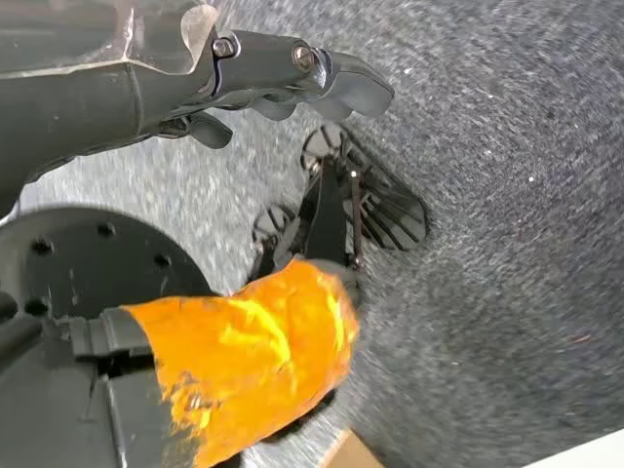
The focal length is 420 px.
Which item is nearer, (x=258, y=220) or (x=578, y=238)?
(x=578, y=238)

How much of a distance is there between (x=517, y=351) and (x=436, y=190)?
0.231 meters

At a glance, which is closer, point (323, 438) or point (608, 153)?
point (608, 153)

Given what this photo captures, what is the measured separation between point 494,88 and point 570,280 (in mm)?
236

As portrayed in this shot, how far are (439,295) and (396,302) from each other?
0.064m

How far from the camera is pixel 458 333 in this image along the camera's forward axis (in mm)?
591

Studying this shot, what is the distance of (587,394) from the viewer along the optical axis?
0.534 metres

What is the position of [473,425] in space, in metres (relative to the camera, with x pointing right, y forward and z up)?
(0.231, 0.621, -0.276)

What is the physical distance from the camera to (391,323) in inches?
25.12

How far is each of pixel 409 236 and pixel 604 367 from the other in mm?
268

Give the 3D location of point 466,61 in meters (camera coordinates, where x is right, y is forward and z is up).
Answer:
(0.174, 0.492, 0.195)

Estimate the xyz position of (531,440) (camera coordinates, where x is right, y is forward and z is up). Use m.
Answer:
(0.294, 0.584, -0.277)

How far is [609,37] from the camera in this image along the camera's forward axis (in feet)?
1.405

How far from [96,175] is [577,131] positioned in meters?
0.877

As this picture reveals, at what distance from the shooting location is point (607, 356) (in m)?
0.511

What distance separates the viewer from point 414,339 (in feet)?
2.059

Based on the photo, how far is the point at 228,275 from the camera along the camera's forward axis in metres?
0.784

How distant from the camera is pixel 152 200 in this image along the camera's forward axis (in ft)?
2.730

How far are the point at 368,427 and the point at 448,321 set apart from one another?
0.263 m

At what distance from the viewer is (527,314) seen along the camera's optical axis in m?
0.540
